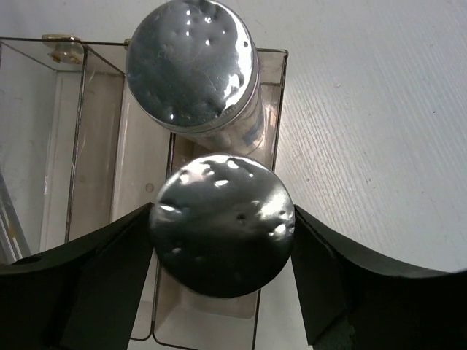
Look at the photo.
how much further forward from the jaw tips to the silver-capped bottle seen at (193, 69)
28 mm.
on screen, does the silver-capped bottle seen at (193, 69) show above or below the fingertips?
Above.
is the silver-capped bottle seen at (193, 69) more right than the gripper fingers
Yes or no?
No.
